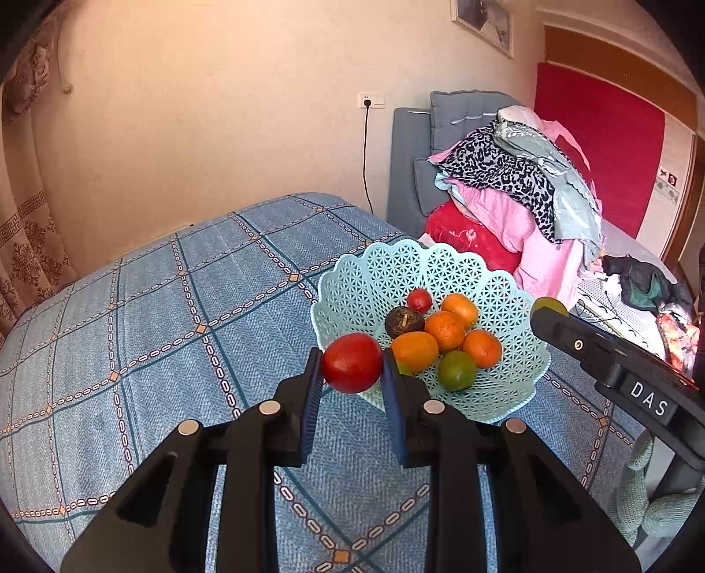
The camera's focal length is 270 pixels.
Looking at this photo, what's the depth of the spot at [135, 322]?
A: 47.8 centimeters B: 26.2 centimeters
B
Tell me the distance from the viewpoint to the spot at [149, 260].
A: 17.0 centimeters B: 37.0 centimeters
B
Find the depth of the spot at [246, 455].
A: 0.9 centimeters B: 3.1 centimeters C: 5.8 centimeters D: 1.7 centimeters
C
